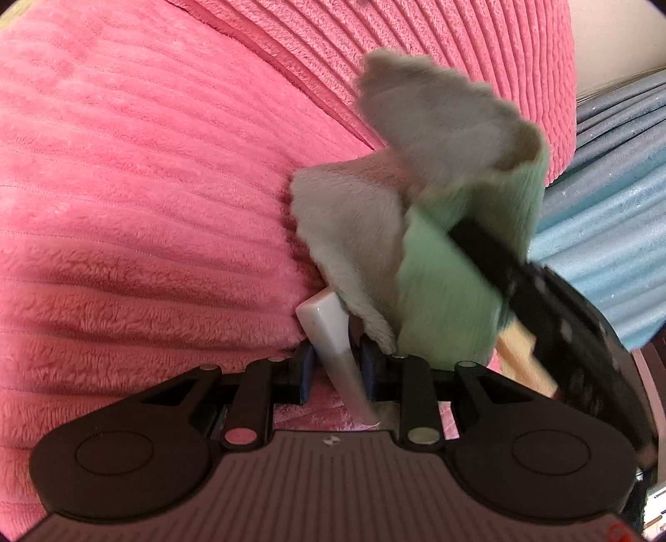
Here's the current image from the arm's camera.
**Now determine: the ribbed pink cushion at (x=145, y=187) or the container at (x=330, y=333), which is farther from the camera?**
container

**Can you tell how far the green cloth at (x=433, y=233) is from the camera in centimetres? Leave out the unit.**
12.8

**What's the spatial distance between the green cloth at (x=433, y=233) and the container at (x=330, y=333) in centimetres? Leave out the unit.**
6.1

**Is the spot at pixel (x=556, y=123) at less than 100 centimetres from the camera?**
Yes

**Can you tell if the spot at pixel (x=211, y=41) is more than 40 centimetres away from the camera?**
No

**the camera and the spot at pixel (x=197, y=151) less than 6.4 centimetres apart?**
No

